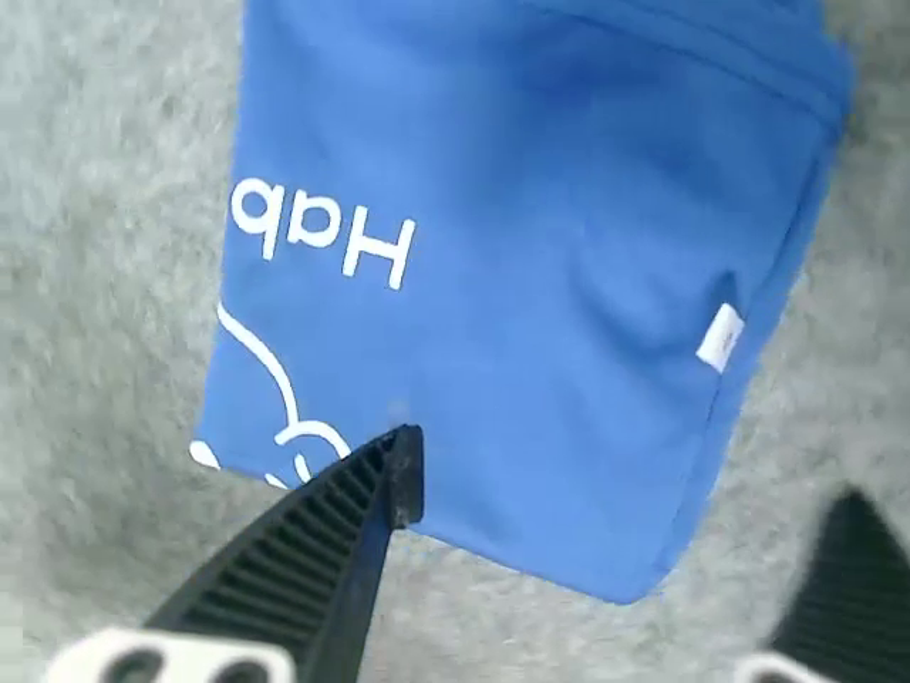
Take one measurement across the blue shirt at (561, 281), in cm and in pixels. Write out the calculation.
True size ~ 16.6 cm
Edge pixels: (226, 241), (782, 309)
Size in the image = sqrt((782 - 226)**2 + (309 - 241)**2) = 560 px
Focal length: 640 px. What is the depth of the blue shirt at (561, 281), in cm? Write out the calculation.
Distance from the camera = focal length * true size / size in the image = 640 * 16.6 / 560 = 19.0 cm
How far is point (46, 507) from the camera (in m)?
0.238
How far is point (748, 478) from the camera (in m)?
0.199
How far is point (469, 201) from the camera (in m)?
0.184
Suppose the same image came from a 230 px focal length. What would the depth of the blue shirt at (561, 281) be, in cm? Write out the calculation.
Distance from the camera = focal length * true size / size in the image = 230 * 16.6 / 560 = 6.8 cm
